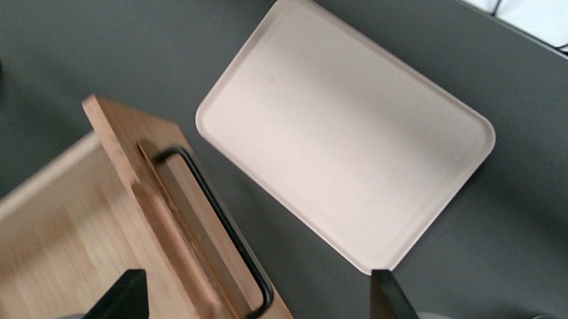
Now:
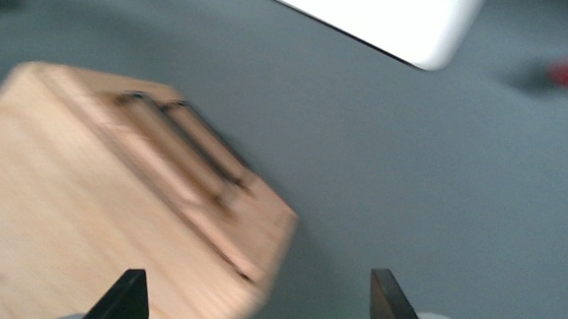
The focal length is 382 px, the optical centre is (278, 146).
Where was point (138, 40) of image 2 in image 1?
hidden
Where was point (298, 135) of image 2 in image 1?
hidden
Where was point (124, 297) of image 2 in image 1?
on the gripper
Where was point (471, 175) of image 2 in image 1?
out of view
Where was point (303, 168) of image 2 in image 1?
out of view
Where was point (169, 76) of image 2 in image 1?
hidden
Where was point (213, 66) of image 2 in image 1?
hidden
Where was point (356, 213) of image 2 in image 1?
out of view
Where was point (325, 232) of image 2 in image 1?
out of view
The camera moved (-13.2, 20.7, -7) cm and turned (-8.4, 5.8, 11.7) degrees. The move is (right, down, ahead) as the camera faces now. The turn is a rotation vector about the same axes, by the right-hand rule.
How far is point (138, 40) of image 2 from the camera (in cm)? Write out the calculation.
In image 1: hidden, so can't triangulate
Depth ≈ 69.9 cm
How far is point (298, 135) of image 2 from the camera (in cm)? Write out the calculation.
In image 1: hidden, so can't triangulate
Depth ≈ 67.4 cm
